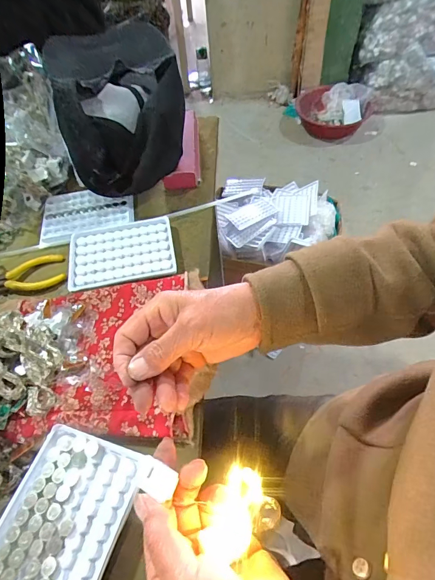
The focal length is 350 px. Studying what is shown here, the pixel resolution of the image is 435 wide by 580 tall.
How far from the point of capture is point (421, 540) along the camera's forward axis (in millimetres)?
197

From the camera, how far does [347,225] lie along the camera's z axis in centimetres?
143.0

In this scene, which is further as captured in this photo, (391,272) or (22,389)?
(22,389)

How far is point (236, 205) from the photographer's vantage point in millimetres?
1066

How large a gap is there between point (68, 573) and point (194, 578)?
0.414 feet

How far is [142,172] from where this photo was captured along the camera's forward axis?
0.477 metres

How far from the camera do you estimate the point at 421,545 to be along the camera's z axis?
0.644 feet

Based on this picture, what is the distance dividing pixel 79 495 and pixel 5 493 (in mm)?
71

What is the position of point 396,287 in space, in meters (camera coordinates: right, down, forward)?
(0.147, -0.002, 0.291)

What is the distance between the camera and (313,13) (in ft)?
4.924

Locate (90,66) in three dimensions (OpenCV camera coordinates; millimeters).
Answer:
(-177, -311, 492)

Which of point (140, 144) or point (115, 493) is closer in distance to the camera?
point (115, 493)

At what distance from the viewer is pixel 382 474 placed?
32.4cm

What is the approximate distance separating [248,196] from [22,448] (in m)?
0.904

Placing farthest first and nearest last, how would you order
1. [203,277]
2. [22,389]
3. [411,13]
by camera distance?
[411,13] → [203,277] → [22,389]

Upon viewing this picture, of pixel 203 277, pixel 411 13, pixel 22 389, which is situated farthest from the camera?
pixel 411 13

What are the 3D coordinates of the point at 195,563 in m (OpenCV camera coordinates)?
(-0.012, 0.156, 0.201)

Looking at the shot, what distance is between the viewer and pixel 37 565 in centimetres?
25.8

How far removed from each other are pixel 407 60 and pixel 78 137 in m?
1.697

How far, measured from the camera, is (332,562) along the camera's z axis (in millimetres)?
300

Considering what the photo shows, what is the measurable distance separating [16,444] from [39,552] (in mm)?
89

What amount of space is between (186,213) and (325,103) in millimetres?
1597

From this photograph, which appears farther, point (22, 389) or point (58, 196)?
point (58, 196)
